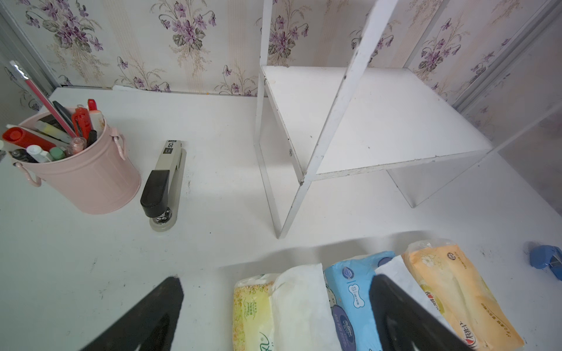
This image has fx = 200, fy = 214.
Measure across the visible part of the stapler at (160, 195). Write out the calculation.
Actual span ≈ 14.7 cm
Edge pixels: (155, 231), (168, 140)
Span in pixels = √((168 - 155)² + (231 - 140)²) = 92 px
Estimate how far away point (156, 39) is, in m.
0.421
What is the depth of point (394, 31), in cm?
49.5
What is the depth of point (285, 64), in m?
0.515
